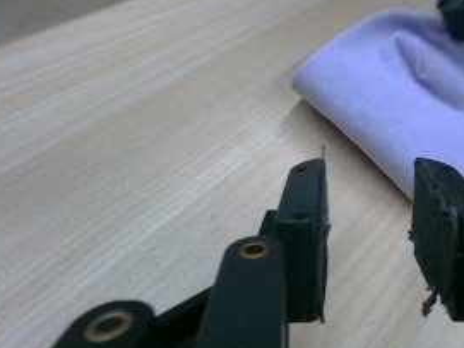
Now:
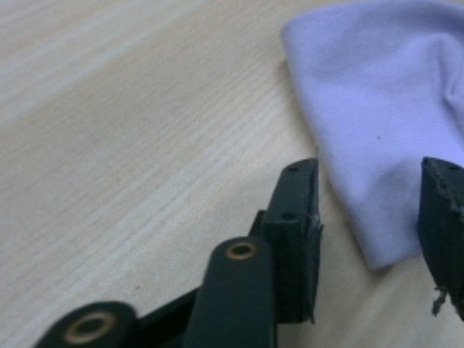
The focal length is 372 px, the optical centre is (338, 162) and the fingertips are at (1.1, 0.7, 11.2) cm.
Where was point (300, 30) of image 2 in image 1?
[307, 76]
